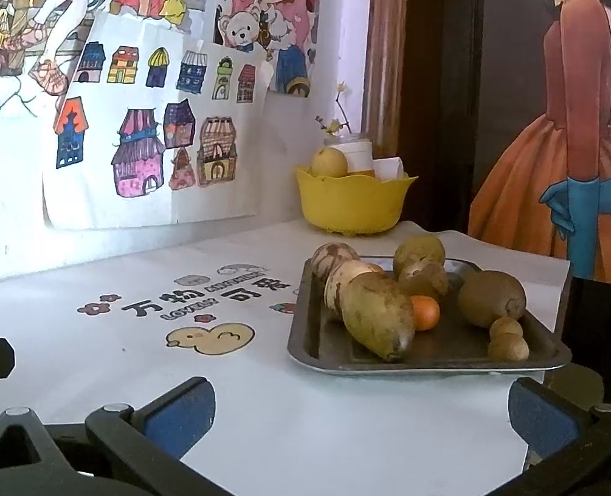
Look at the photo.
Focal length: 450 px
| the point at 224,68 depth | 63.3 centimeters |
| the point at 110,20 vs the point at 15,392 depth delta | 21.4 centimeters |
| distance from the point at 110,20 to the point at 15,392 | 41.5 centimeters |
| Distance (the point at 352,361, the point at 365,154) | 48.5 centimeters |
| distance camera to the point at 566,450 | 6.3 centimeters |
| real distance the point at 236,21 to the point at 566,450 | 70.7 centimeters |
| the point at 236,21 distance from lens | 63.5 centimeters |
